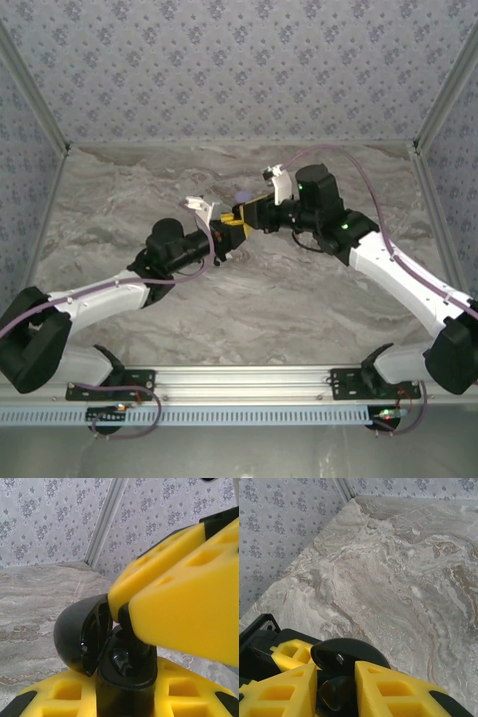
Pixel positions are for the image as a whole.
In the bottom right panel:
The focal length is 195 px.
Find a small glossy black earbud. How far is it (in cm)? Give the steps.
Pixel: (336, 695)
Opposite edges: (325, 703), (351, 677)
Size in the image = √((351 - 325)² + (703 - 677)²) = 37 px
Physical size ≈ 1.6 cm
Distance from the camera = focal length · physical size / size in the image = 195 · 1.6 / 37 = 8.4 cm
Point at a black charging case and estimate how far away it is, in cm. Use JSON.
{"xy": [344, 654], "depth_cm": 9.8}
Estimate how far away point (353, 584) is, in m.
0.490
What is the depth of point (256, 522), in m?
0.617
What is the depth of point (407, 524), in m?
0.512
